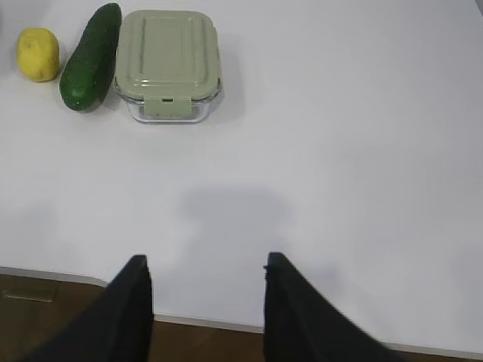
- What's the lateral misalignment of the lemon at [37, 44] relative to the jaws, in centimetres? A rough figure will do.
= 17 to the left
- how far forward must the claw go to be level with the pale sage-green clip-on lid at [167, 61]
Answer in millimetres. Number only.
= 340
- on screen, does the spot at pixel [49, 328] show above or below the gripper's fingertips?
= below
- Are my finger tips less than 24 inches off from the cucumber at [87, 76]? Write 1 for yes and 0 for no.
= 1
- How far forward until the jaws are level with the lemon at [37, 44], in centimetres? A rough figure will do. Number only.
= 39
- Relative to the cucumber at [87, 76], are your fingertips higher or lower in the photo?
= lower
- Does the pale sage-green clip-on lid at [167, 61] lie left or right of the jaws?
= left
